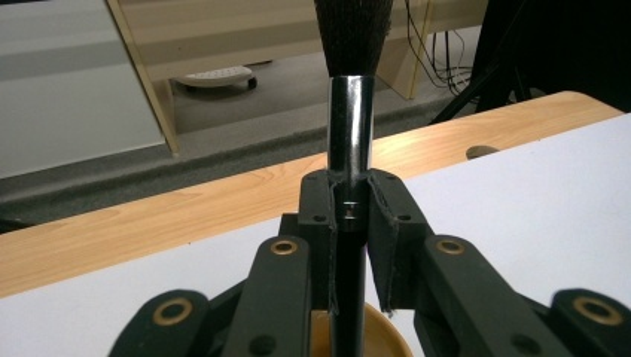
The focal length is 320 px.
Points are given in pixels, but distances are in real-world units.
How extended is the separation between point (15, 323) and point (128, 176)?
1.198 meters

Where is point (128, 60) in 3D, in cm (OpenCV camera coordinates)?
(-63.8, -40.2, 109.1)

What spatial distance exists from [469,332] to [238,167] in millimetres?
1319

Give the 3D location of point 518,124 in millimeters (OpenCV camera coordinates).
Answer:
(279, -74, 442)

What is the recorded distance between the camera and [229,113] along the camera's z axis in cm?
161.5

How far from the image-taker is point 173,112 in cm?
161.8

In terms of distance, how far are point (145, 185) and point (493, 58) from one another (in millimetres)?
1465

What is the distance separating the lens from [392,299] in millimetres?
78

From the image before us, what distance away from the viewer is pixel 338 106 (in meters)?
0.083

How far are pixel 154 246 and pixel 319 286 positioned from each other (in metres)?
0.277

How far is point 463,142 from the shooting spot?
414 mm

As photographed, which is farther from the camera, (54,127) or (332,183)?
(54,127)

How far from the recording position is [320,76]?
189.1cm

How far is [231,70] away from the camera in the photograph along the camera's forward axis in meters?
1.708

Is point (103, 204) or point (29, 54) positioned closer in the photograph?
point (29, 54)

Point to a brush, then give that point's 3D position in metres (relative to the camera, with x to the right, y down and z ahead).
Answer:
[350,127], at (0.009, -0.013, 0.083)

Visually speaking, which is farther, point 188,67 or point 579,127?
point 188,67

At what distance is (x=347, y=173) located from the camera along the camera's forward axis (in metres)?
0.086
